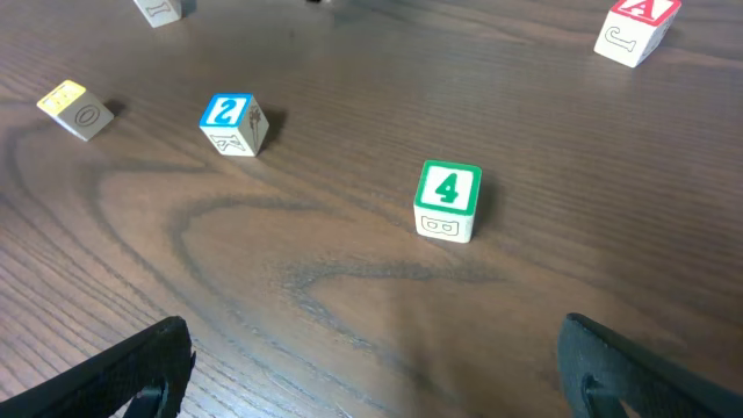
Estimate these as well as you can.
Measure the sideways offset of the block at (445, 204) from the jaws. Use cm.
3.7 centimeters right.
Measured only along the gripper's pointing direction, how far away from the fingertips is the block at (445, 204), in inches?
Around 3.8 inches.
